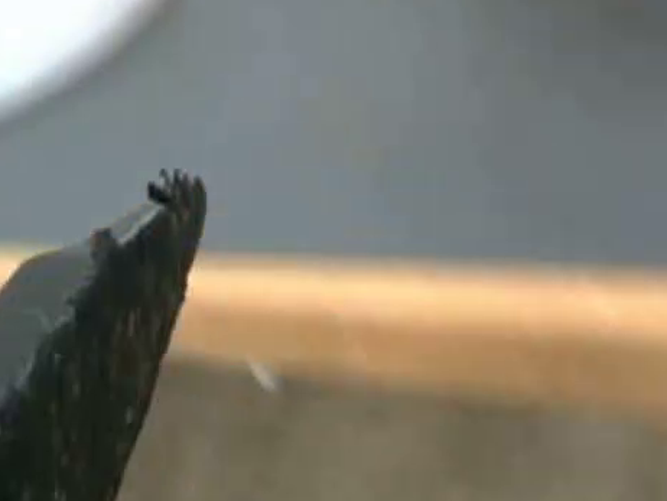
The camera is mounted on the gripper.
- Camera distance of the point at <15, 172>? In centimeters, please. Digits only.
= 33.5
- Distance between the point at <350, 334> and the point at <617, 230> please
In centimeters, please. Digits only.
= 8.3
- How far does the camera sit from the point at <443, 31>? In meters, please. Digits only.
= 0.299
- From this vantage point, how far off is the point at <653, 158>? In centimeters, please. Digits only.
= 20.8
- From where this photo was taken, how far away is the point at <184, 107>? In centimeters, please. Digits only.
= 32.7
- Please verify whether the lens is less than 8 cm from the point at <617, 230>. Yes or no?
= No
